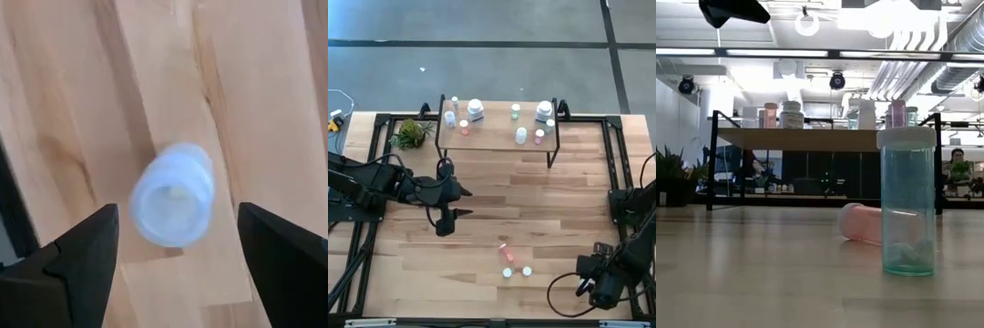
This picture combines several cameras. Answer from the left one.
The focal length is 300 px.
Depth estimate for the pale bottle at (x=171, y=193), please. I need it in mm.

The distance from the camera to the pale bottle at (x=171, y=193) is 133mm.

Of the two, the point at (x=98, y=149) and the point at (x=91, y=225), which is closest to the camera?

For the point at (x=98, y=149) versus the point at (x=91, y=225), closer to the camera is the point at (x=91, y=225).

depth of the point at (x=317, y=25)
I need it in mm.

Looking through the camera, the point at (x=317, y=25) is about 146mm away.

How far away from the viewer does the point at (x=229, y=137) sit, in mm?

The point at (x=229, y=137) is at a depth of 165mm.

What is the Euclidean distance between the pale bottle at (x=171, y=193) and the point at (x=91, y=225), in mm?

distance from the pale bottle at (x=171, y=193) to the point at (x=91, y=225) is roughly 54mm

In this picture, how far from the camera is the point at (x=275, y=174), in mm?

The distance between the lens and the point at (x=275, y=174) is 167mm.

